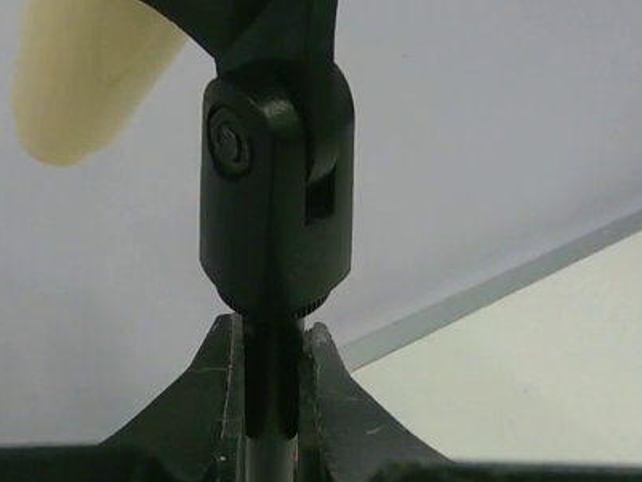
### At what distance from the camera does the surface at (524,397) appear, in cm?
39.4 cm

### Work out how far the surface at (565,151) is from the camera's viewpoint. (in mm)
487 mm

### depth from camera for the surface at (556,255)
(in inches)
21.1 in

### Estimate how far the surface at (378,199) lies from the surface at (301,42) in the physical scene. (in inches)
12.6 in

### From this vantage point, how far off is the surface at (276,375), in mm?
111 mm

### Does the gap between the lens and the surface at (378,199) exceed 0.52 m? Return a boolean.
False

